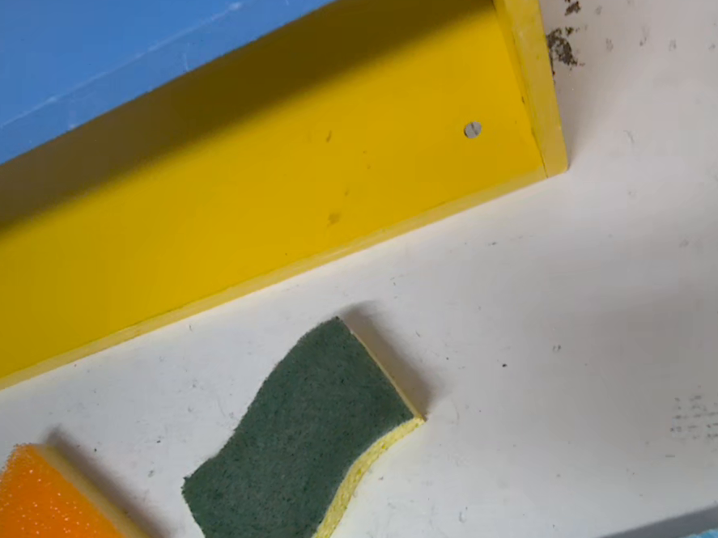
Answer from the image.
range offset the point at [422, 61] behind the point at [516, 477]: 10.1 cm
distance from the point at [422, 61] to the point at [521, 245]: 12.5 cm
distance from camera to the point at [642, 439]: 20.9 cm
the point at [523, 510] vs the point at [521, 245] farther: the point at [521, 245]
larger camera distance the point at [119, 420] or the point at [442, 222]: the point at [119, 420]
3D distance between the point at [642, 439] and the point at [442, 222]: 14.6 cm
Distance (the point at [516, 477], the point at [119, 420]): 23.8 cm
